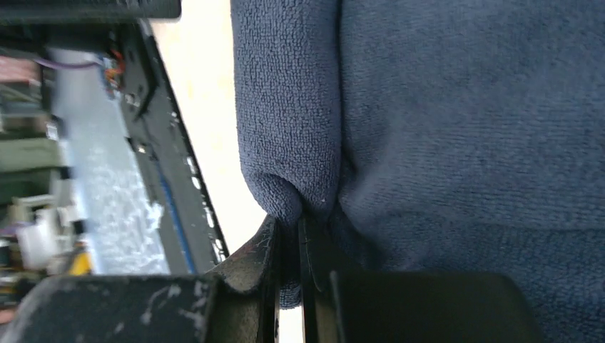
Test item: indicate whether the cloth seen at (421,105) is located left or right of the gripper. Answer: right
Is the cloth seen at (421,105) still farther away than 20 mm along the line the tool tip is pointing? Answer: no
